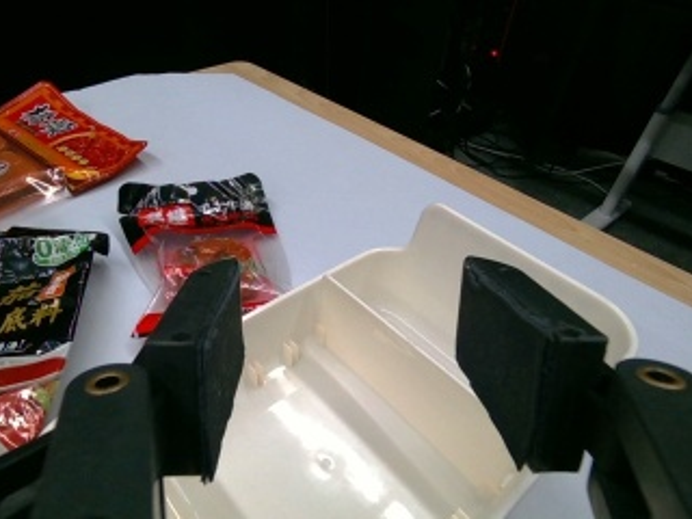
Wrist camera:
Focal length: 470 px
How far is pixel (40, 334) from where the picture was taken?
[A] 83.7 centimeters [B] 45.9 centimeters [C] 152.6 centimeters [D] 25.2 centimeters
D
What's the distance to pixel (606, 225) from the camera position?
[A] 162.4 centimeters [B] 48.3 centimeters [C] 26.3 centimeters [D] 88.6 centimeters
A
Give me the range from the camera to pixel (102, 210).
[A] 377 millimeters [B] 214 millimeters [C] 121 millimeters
A
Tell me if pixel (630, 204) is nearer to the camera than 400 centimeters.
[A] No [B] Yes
B
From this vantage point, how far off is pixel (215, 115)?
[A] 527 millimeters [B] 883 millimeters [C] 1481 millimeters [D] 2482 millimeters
A
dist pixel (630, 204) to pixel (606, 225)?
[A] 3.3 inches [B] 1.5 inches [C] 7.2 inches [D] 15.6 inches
C
